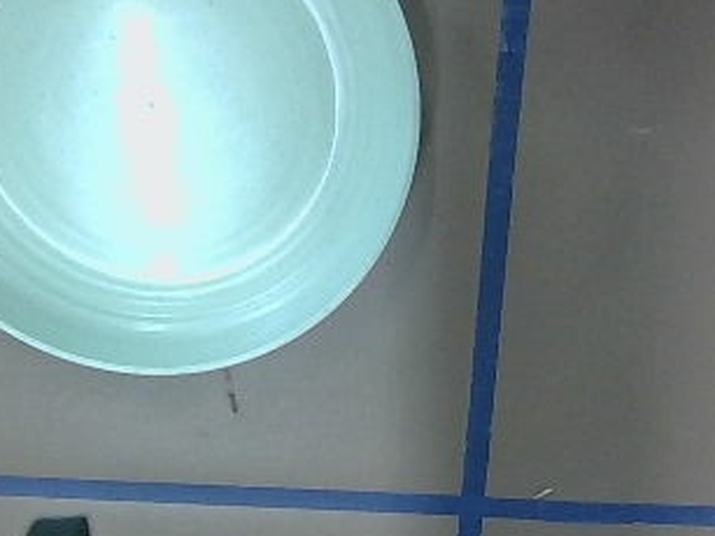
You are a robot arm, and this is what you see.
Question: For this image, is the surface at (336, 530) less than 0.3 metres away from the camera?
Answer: no

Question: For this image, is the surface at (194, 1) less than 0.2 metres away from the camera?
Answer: no

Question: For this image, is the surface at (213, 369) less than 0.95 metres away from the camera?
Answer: yes

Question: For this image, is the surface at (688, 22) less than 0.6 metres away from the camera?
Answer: yes

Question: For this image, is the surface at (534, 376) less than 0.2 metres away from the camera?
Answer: no

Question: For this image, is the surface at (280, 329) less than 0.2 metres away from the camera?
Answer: no

